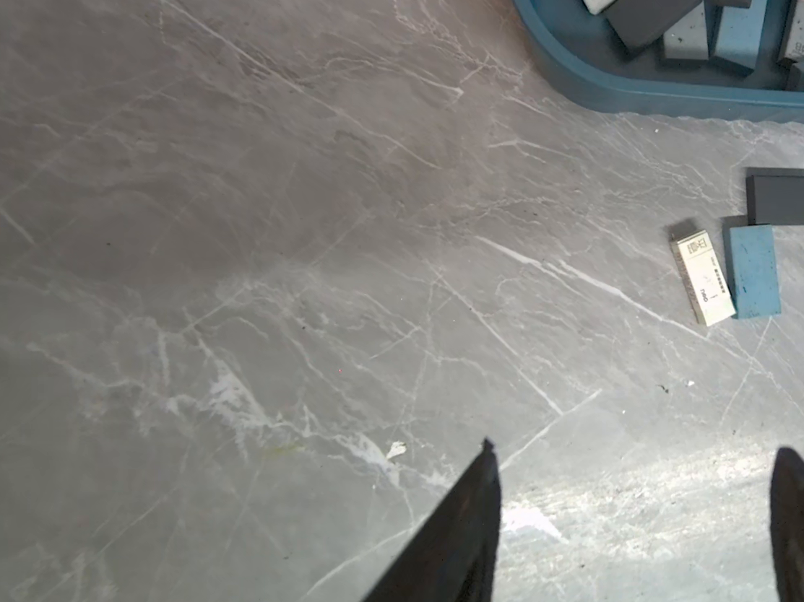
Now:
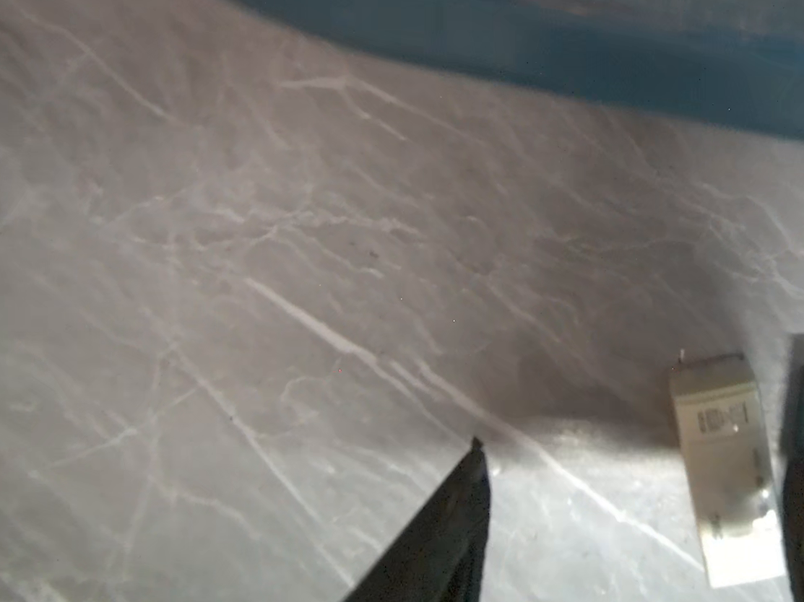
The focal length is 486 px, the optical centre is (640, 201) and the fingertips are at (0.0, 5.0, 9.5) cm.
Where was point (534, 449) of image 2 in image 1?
[617, 293]
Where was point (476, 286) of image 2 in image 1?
[582, 220]
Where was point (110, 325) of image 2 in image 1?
[406, 272]
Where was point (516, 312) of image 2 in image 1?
[601, 229]
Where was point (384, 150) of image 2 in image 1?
[536, 167]
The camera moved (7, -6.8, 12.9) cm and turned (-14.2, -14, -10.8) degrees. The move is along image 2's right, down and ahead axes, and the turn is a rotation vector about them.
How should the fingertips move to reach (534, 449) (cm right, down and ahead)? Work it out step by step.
Same point in image 1: (617, 293)
Lens distortion: small
With the camera's turn undone = (617, 293) rotated by (14.2, 14, 10.8) degrees = (731, 177)
Shift in y = 177 - 449 = -272 px
Pixels from centre = 177 - 201 = -24 px
Depth = (focal length × move down - pixels from centre × move ahead) / shift = (486 × (-6.8) - (-24) × 12.9) / (-272) = (-3304.8 - (-309.6)) / (-272) = -2995.2 / (-272) = 11.0 cm
Right of the camera ≈ -2.4 cm
Down from the camera ≈ 5.3 cm
Offset = (right, down, depth) - fingertips = (-2.4, 5.3, 11.0) - (0.0, 5.0, 9.5) = (-2.4, 0.3, 1.5) cm
Between the fingers? maybe
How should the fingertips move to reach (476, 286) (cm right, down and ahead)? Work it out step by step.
Same point in image 1: (582, 220)
Lens distortion: small
With the camera's turn undone = (582, 220) rotated by (14.2, 14, 10.8) degrees = (710, 98)
Shift in x = 710 - 476 = 234 px
Pixels from centre = 710 - 640 = 70 px
Depth = (focal length × move right - pixels from centre × move ahead) / shift = (486 × 7 - 70 × 12.9) / 234 = (3402 - 903) / 234 = 2499 / 234 = 10.7 cm
Right of the camera ≈ -3.6 cm
Down from the camera ≈ 1.7 cm
Offset = (right, down, depth) - fingertips = (-3.6, 1.7, 10.7) - (0.0, 5.0, 9.5) = (-3.6, -3.3, 1.2) cm
Between the fingers? no
